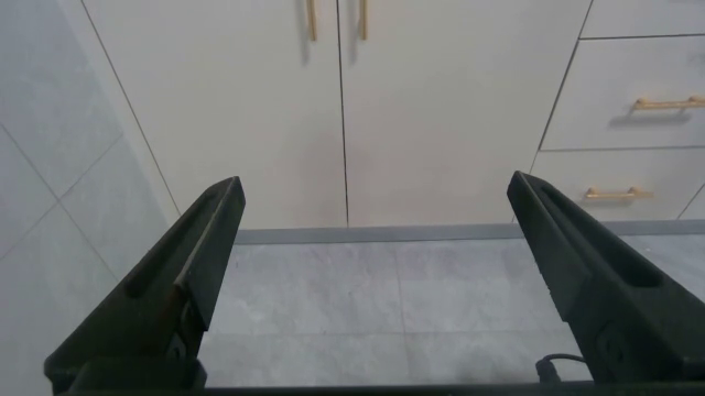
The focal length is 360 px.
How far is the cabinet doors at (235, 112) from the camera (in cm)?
67.8
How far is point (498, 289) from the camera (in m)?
0.855
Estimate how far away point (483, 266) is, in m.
0.910
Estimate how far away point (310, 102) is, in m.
0.658
